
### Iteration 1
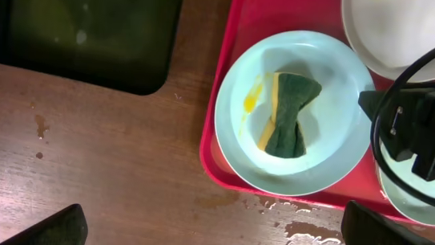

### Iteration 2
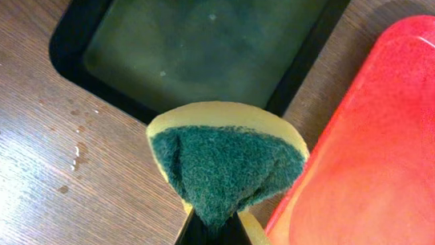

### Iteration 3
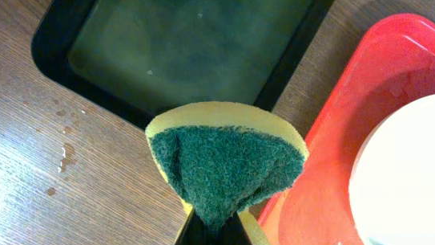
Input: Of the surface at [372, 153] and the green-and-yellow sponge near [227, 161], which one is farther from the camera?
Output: The surface at [372, 153]
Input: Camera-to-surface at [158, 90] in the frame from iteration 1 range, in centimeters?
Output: 29.9 cm
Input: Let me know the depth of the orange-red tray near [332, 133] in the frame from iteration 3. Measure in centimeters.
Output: 25.9 cm
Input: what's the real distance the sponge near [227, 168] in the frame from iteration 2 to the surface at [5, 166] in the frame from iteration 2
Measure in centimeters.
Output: 26.5 cm
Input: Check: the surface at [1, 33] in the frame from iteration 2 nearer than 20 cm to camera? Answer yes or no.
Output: No
